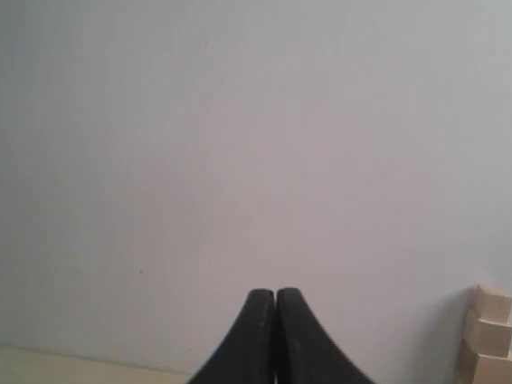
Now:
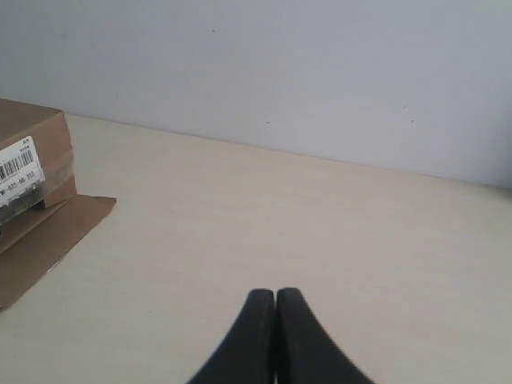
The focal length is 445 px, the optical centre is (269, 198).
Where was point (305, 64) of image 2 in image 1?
[224, 300]
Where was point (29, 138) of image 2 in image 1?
out of view
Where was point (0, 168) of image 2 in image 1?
out of view
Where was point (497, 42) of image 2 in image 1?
[383, 286]
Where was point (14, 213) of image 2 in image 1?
out of view
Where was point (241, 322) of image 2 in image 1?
on the gripper
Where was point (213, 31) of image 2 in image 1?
[141, 272]
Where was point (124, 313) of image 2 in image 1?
out of view
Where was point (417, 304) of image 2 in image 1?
out of view
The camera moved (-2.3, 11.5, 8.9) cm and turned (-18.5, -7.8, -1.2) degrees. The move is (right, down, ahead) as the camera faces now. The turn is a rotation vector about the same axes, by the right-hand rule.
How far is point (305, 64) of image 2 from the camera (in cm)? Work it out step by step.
In image 1: (224, 300)
Lens distortion: small
Without the rotation = (224, 300) rotated by (18.5, 7.8, 1.2) degrees = (285, 154)
Disparity in y = 154 - 64 = 90 px
Pixels from centre = 154 - 198 = -44 px
Depth = (focal length * move down - pixels from centre * move ahead) / disparity = (445 * 11.5 - (-44) * 8.9) / 90 = (5117.5 - (-391.6)) / 90 = 5509.1 / 90 = 61.2 cm
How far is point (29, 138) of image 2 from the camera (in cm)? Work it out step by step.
In image 1: out of view, so can't triangulate
Depth by eye ~ 42.9 cm
